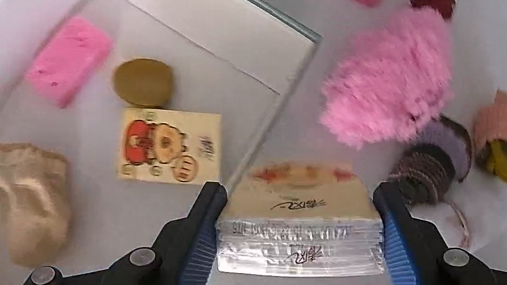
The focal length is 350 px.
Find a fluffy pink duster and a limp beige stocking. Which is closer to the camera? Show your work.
Fluffy pink duster: pixel (382, 92), depth ≈ 25.3 cm
Limp beige stocking: pixel (26, 176), depth ≈ 17.5 cm
Comparison: 17.5 < 25.3
Closer: limp beige stocking
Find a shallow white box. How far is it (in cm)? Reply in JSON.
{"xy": [237, 56], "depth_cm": 27.0}
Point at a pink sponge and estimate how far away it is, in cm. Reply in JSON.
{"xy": [73, 53], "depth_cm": 22.9}
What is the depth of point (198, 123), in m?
0.240
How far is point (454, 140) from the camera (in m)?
0.264
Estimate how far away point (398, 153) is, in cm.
29.7
